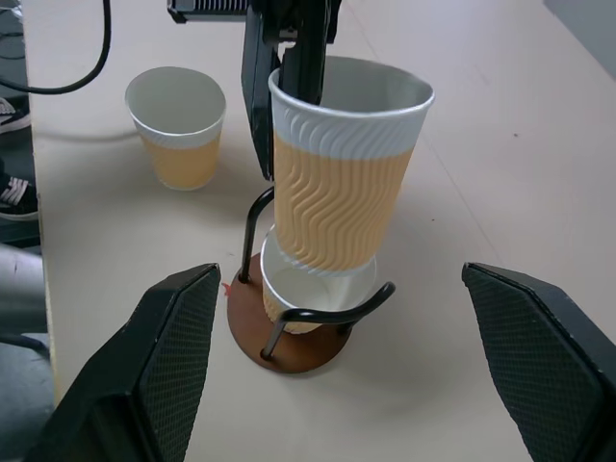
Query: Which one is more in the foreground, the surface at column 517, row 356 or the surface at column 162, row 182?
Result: surface at column 517, row 356
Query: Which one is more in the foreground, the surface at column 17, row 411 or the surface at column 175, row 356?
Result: surface at column 175, row 356
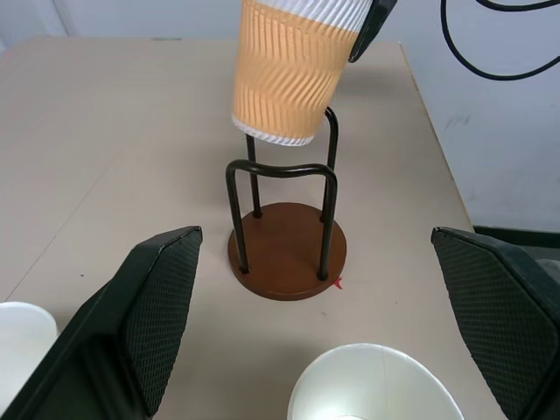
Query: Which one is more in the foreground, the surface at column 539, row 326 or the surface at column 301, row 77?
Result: surface at column 539, row 326
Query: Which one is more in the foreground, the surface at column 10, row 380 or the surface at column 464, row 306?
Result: surface at column 464, row 306
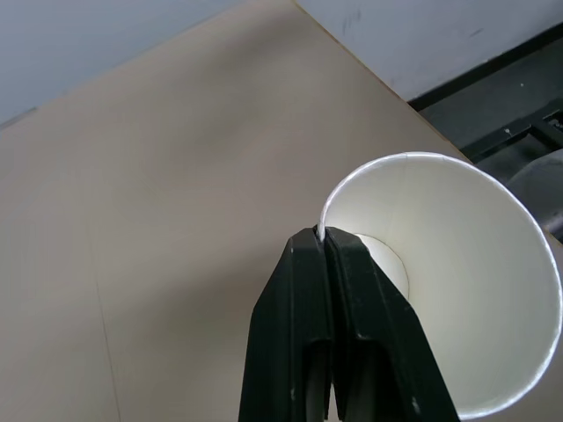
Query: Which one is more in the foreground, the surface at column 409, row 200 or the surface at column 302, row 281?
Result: surface at column 302, row 281
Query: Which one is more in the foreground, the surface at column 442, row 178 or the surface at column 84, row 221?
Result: surface at column 442, row 178
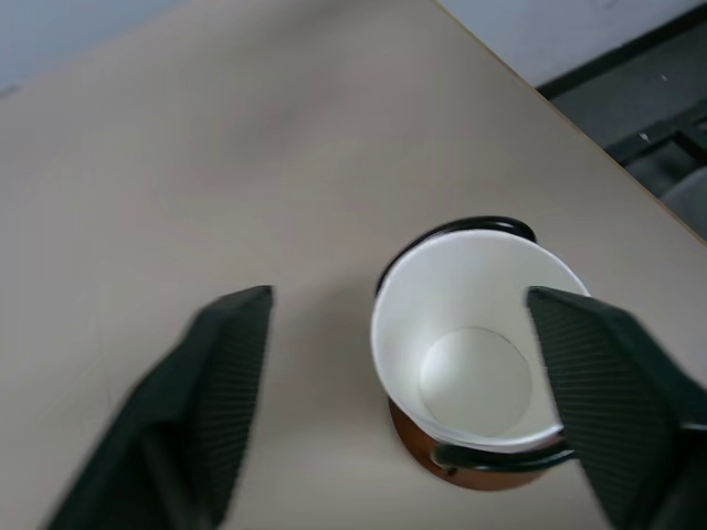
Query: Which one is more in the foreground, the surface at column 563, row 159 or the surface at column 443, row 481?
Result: surface at column 443, row 481
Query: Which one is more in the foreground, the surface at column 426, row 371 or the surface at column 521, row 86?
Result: surface at column 426, row 371
